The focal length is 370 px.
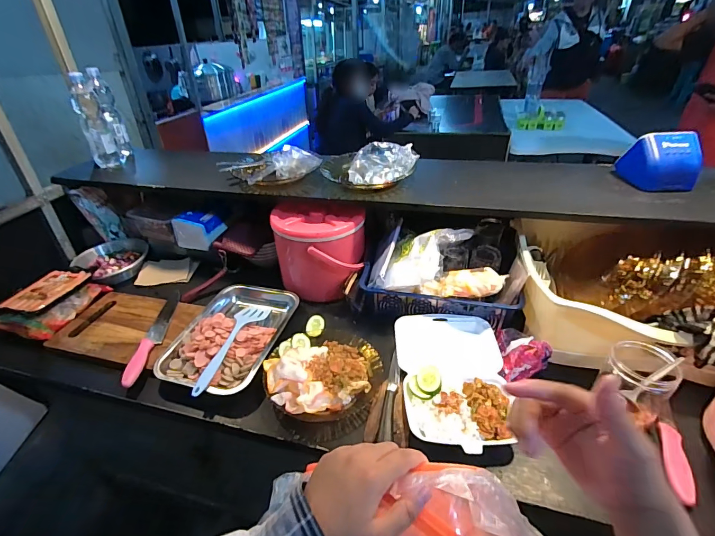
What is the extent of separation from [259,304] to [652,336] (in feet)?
2.609

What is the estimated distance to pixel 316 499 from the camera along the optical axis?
0.306 meters

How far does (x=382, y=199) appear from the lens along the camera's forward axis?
803 millimetres

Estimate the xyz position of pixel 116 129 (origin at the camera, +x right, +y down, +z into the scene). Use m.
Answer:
(-0.698, -0.401, 1.042)

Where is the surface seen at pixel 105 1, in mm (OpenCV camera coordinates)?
(-1157, -1222, 1647)

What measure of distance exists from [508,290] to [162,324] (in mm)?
757

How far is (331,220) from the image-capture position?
2.770 ft

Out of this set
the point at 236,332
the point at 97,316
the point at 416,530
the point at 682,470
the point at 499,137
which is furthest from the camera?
the point at 499,137

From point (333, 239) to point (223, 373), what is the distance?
353 mm

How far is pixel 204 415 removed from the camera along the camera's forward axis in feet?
2.190

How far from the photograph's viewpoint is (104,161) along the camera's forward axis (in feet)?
3.309

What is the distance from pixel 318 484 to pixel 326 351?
415 mm

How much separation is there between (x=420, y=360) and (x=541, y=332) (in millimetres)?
239

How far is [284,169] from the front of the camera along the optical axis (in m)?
0.897

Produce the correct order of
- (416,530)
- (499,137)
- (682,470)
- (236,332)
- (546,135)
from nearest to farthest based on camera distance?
(416,530) → (682,470) → (236,332) → (499,137) → (546,135)

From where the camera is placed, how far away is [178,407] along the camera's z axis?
670 millimetres

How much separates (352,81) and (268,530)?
100.43 inches

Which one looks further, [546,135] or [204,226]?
[546,135]

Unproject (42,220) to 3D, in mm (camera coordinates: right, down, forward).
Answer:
(-812, -121, 920)

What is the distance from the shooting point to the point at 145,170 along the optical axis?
39.20 inches

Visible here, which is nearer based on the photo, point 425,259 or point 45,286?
point 425,259

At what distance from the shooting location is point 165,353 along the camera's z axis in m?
0.747

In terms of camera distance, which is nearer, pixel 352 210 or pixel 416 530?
pixel 416 530
